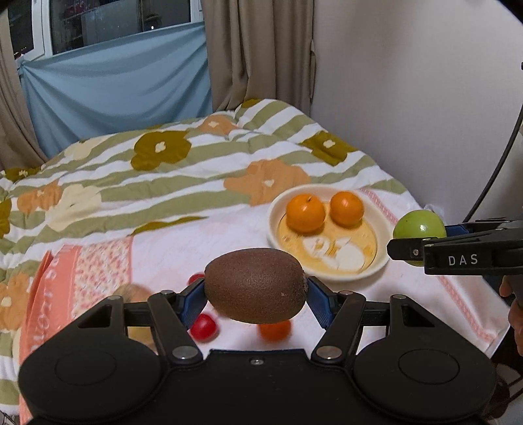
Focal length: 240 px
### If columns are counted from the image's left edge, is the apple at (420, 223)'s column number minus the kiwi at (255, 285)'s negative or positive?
positive

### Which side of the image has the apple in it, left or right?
right

